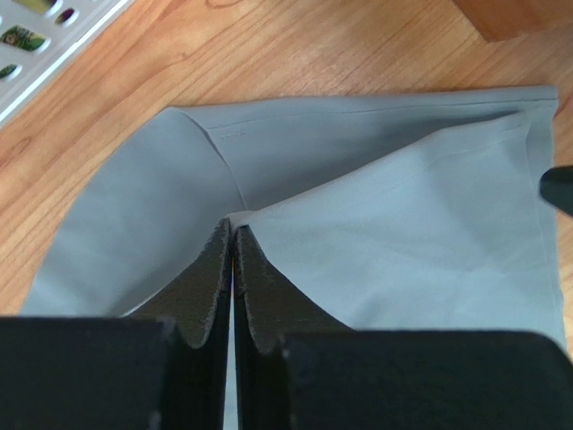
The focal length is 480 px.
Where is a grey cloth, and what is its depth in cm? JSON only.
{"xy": [379, 187], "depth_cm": 17.2}
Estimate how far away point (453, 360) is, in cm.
3.2
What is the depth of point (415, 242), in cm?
17.6
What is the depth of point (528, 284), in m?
0.179
